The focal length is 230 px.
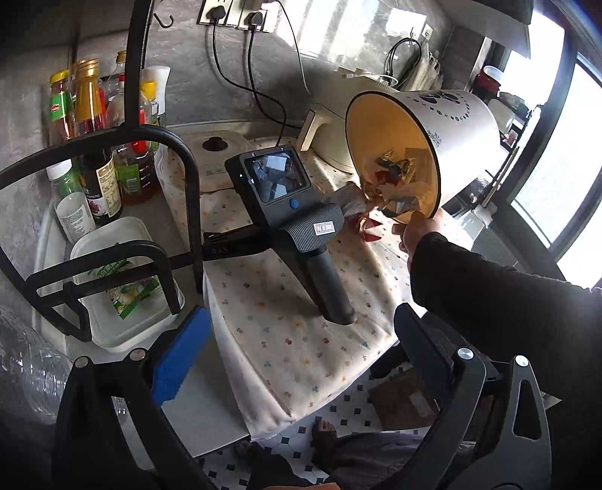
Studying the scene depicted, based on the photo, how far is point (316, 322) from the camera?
0.903ft

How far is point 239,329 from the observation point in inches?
9.49

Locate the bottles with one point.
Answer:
[94, 151]

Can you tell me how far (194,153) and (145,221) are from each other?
0.186 meters

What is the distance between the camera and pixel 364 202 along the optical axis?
0.358 metres

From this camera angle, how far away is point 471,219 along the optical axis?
2.272ft

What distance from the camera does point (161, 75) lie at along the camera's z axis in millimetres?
285

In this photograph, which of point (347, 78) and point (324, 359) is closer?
point (324, 359)

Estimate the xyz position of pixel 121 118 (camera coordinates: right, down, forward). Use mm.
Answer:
(-250, -171, 216)

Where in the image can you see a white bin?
(443, 140)

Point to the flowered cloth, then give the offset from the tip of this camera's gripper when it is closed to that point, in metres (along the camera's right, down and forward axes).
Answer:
(301, 339), offset (0.001, 0.080, 0.123)

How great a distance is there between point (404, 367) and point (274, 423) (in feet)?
4.482

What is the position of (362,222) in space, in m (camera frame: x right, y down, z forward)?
(0.107, -0.033, 0.396)

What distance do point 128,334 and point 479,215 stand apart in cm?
109.9

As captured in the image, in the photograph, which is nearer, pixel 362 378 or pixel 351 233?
pixel 351 233

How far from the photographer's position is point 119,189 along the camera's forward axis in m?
0.286

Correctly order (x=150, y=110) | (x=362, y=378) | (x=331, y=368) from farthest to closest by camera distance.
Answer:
1. (x=362, y=378)
2. (x=150, y=110)
3. (x=331, y=368)

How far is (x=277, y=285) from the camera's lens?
29.7cm

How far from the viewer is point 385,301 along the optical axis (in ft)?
1.058

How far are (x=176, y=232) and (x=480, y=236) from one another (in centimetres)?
129.5

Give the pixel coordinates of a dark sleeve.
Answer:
[500,302]
